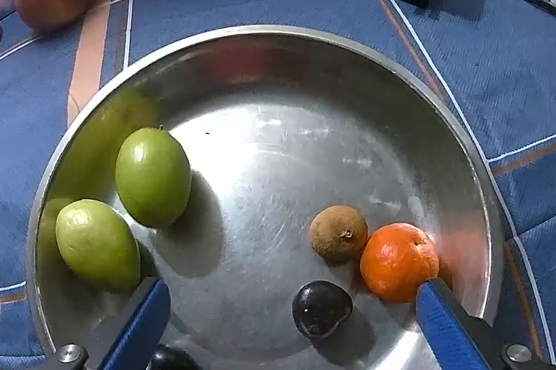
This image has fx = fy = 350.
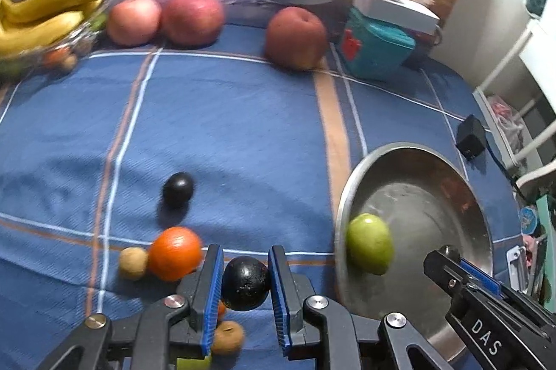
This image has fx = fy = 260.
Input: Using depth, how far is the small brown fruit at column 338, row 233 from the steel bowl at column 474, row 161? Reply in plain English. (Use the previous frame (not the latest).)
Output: Close to 0.073 m.
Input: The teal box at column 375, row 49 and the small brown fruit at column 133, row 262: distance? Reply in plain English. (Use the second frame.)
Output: My estimate is 0.335 m.
